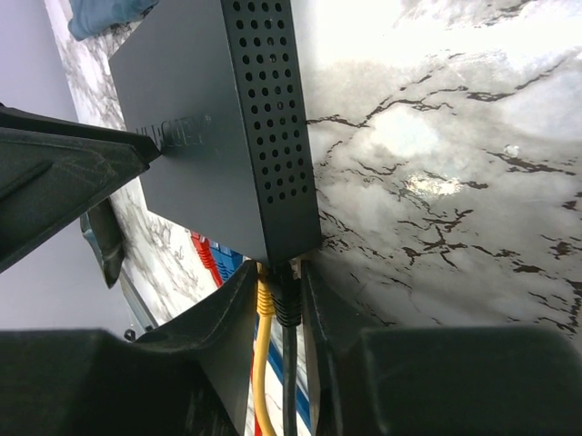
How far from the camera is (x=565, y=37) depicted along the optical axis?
0.063 m

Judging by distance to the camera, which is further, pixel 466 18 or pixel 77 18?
pixel 77 18

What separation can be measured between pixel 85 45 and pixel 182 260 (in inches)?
10.29

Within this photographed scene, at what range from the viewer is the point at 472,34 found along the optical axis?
0.246 ft

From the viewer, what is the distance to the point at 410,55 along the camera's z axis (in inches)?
3.44

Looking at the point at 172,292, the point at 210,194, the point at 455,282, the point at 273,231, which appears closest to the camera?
the point at 455,282

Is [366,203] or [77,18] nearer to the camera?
[366,203]

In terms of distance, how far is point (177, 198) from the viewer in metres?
0.186

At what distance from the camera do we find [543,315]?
80mm

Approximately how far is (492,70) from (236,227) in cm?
9.6

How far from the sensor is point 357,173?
113 mm

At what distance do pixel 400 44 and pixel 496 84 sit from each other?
27 mm

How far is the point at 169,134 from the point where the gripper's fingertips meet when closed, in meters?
0.082

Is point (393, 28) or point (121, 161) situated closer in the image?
point (393, 28)

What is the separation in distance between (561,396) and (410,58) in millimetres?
80

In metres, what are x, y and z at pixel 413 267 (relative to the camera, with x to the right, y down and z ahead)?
(0.036, 0.014, 0.106)

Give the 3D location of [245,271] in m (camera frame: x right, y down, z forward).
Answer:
(-0.017, 0.018, 0.126)

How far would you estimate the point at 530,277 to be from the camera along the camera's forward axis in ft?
0.261

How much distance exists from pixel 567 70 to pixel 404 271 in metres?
0.064

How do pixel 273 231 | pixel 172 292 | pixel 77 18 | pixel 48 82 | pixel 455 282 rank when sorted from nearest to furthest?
pixel 455 282
pixel 273 231
pixel 77 18
pixel 172 292
pixel 48 82

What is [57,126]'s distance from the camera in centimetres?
17.6

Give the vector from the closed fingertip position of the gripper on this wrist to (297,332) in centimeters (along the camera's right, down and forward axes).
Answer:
(0.8, 3.6, 2.6)

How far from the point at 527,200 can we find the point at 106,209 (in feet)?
1.863

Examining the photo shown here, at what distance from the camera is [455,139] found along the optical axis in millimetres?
85

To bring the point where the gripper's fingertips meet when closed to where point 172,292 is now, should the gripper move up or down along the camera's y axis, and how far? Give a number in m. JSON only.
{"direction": "down", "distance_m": 0.059}

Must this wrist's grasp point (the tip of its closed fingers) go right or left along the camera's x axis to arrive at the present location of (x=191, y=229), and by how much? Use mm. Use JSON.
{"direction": "left", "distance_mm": 46}

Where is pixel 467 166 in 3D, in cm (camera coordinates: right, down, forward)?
(4.1, -1.3, 8.4)
